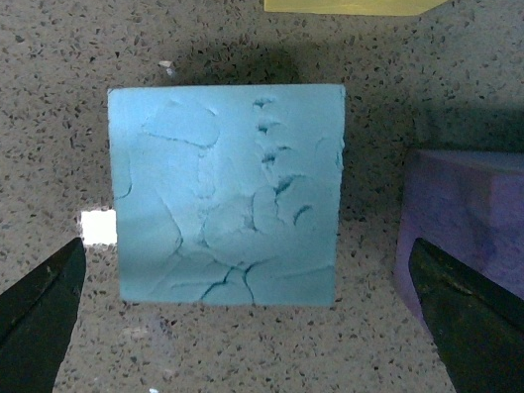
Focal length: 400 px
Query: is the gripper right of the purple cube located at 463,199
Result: nope
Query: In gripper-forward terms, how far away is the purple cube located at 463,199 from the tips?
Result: 1.1cm
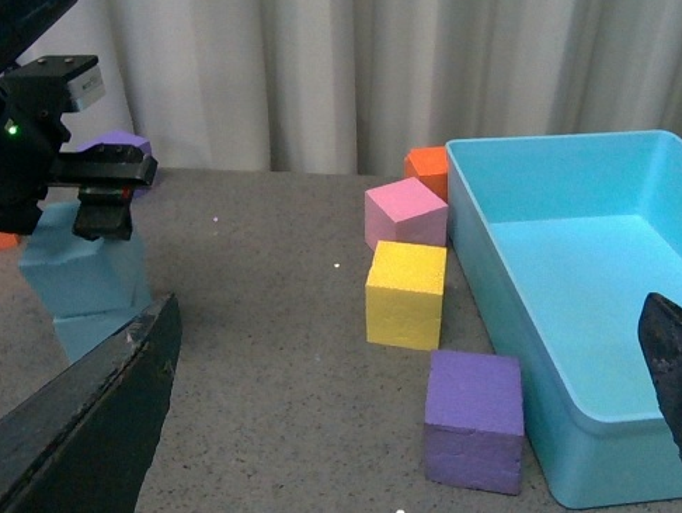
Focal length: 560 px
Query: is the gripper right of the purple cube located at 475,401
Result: nope
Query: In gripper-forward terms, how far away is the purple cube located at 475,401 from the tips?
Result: 15.0cm
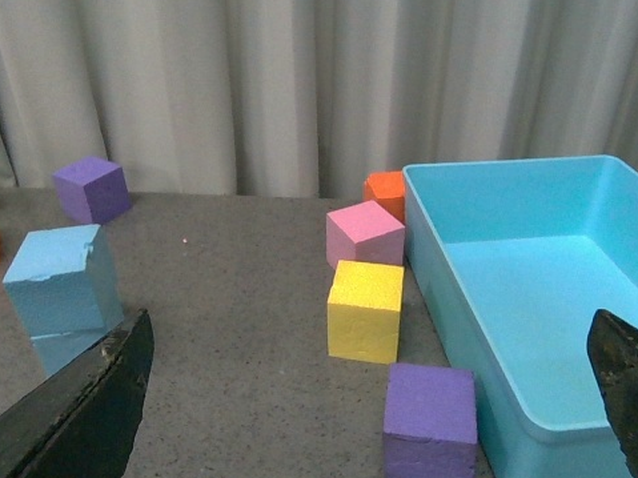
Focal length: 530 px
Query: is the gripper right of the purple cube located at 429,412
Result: nope
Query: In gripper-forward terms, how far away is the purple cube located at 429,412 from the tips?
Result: 15.1cm
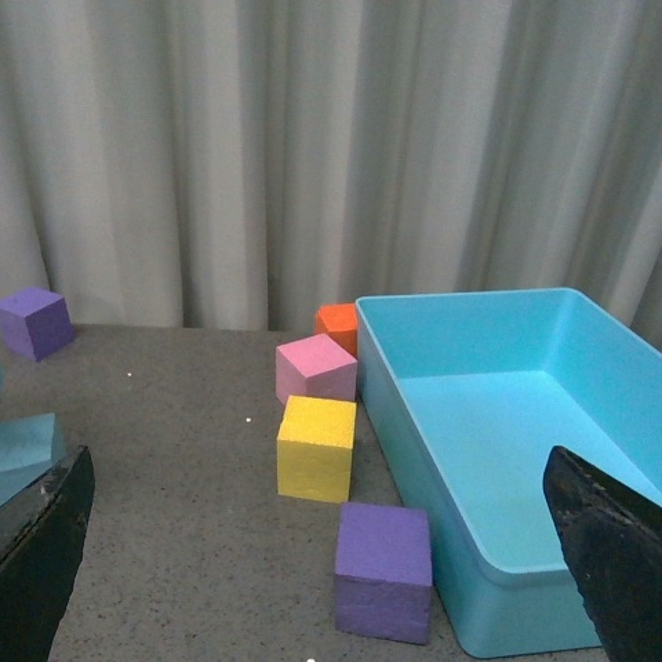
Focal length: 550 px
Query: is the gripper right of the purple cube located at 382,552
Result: nope
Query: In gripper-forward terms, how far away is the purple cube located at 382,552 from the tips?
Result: 15.1cm
